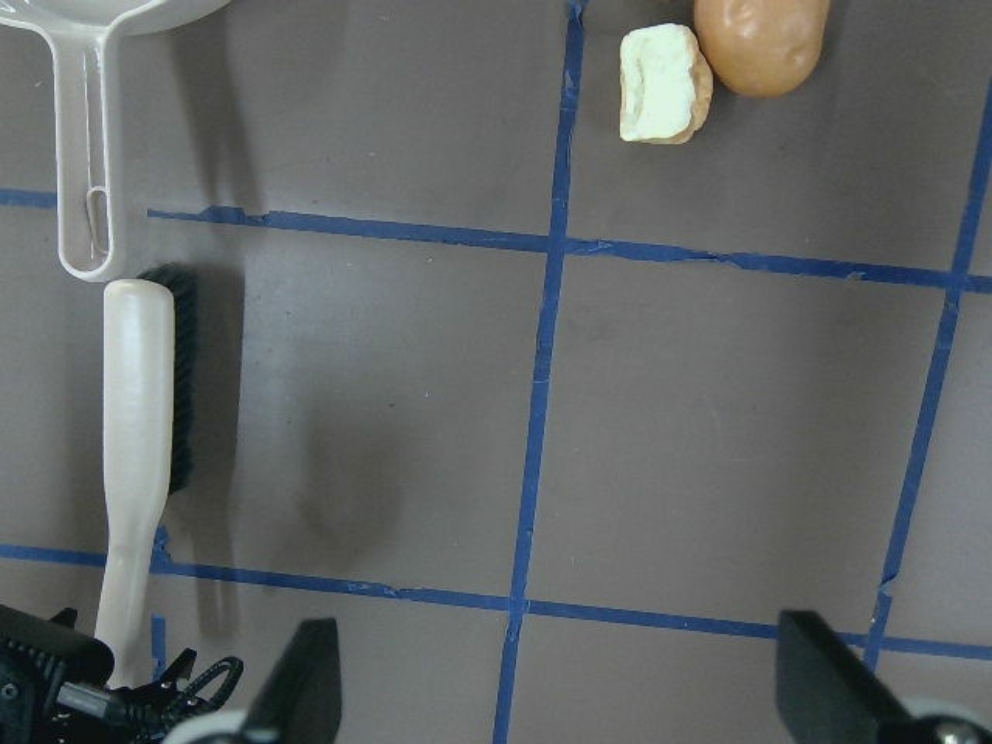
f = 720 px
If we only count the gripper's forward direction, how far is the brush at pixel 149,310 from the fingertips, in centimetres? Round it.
24 cm
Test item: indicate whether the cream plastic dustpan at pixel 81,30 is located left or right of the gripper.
left
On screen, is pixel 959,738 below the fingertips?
yes
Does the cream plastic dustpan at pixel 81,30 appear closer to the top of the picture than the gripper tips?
yes
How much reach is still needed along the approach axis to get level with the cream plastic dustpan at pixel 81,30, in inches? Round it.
9 in
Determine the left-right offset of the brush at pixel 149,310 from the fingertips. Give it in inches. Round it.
left 8 in
